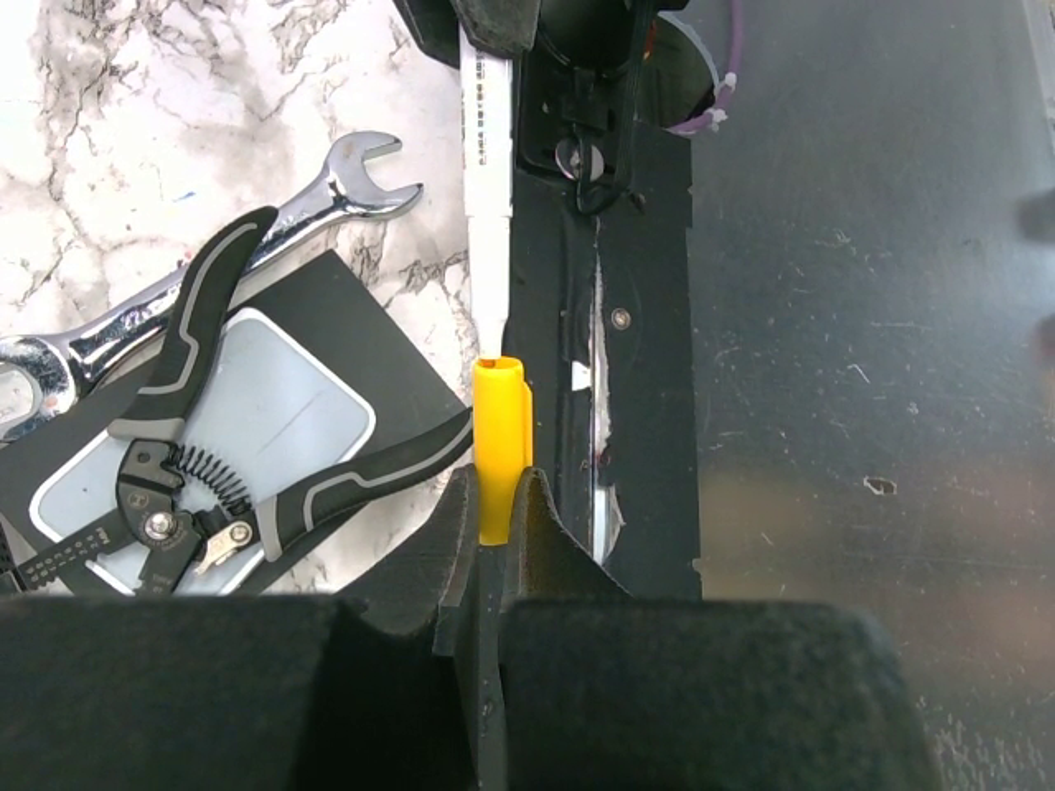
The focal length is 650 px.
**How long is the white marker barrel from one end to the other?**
6 cm

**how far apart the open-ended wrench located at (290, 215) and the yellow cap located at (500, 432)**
22 cm

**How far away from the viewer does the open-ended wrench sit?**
30 cm

